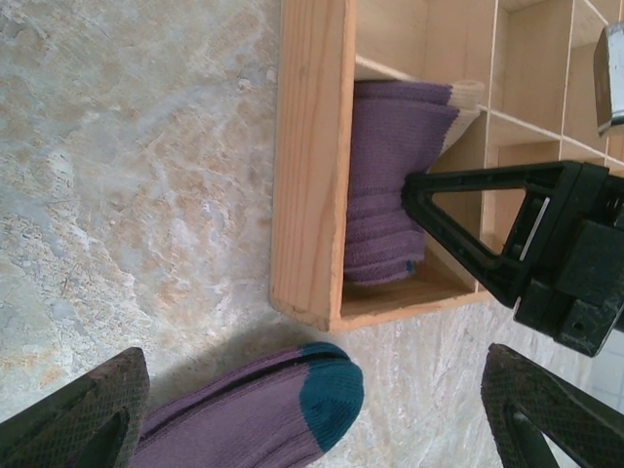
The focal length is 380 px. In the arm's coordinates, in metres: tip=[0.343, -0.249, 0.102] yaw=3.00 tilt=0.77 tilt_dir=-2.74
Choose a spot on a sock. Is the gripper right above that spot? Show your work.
Sock: at (278, 411)
Going straight down, the gripper lands at: (177, 294)
Gap right in the image ≈ 0.044 m
Gap up in the image ≈ -0.068 m
Image right, in the arm's axes = (cos(yaw), sin(yaw)) = (cos(3.00), sin(3.00)) = (-0.990, 0.141)
Image up, in the arm's axes = (-sin(yaw), cos(yaw)) = (-0.141, -0.990)
Move = gap right × image right + gap up × image up = 0.044 × (-0.990, 0.141) + (-0.068) × (-0.141, -0.990) = (-0.034, 0.074) m
New position = tip + move = (0.343, -0.249) + (-0.034, 0.074) = (0.309, -0.175) m
Distance to move = √((-0.034)² + 0.074²) = 0.081 m
Lined up (within 0.02 m)? 0.081 ≥ 0.02, so no
